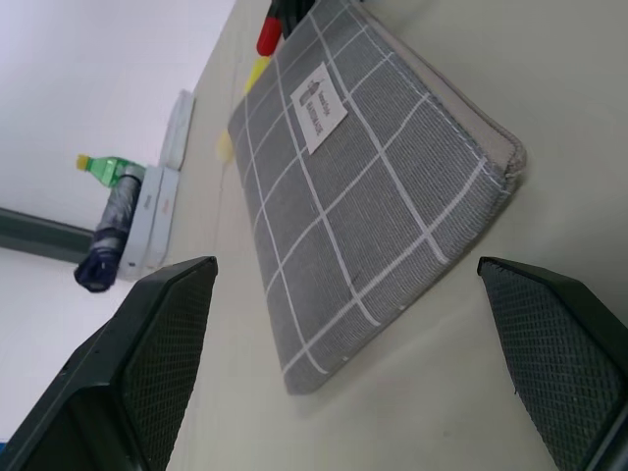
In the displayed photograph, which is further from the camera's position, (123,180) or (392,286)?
(123,180)

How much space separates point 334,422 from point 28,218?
36.54 inches

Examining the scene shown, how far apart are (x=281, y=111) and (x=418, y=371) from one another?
155mm

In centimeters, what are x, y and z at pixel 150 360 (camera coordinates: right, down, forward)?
(-2.6, 2.0, 6.3)

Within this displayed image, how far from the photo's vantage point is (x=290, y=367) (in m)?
0.151

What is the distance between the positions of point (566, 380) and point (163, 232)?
21.57 inches

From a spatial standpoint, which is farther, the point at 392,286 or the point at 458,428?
the point at 392,286

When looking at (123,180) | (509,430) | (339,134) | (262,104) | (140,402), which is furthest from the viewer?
(123,180)

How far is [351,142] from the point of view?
0.500 ft

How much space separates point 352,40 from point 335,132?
4.8 cm

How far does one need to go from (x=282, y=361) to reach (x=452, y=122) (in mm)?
110

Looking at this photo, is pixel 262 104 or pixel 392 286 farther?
pixel 262 104

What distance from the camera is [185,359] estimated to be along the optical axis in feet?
0.257

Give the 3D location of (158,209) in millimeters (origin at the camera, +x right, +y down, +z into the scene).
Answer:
(-224, -38, 568)

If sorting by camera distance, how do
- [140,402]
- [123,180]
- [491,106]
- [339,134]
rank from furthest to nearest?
[123,180]
[339,134]
[491,106]
[140,402]

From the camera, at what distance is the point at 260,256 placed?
189 mm

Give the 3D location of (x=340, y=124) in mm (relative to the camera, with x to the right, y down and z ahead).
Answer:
(11, -46, 162)

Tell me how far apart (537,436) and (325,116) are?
138 mm

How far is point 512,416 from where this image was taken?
85mm

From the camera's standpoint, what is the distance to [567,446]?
2.66 inches

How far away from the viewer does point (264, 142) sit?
21.6 centimetres

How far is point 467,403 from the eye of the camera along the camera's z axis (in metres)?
0.092

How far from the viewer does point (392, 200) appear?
126mm
